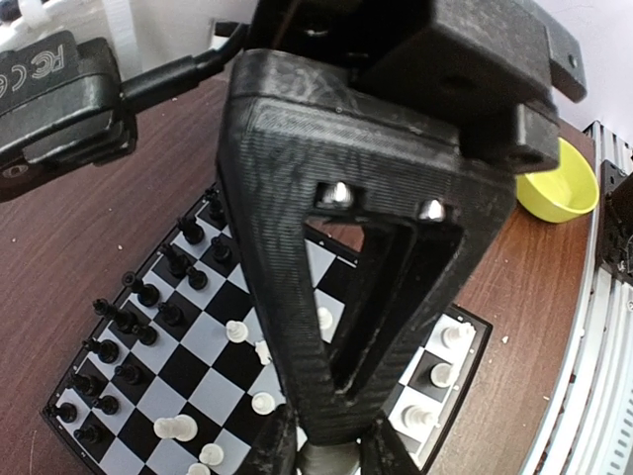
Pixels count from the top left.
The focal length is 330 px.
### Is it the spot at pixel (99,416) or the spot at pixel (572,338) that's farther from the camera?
spot at pixel (572,338)

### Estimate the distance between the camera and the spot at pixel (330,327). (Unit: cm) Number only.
24.0

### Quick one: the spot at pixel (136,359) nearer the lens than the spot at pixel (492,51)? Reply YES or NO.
NO.

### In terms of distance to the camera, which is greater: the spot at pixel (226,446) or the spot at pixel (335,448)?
spot at pixel (226,446)

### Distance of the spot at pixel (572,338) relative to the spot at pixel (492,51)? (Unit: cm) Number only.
32.6

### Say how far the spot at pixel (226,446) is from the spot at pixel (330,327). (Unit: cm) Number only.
11.6

